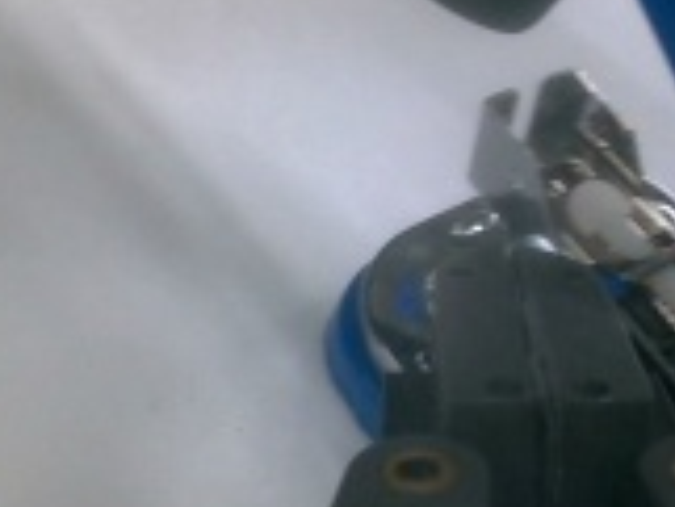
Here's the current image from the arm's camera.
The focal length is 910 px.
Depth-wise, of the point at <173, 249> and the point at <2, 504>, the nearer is the point at <2, 504>.
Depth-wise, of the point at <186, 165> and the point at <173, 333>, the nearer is the point at <173, 333>.
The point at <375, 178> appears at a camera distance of 6 in.
